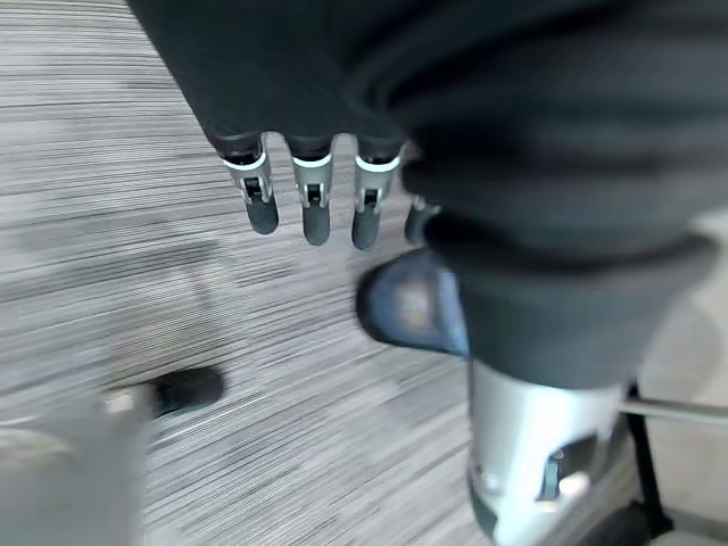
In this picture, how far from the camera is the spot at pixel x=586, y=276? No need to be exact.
6 cm.

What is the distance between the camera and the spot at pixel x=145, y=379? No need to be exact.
49 cm.

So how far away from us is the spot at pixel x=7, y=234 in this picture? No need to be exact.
43 cm.

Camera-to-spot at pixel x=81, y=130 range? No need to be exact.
47 cm.

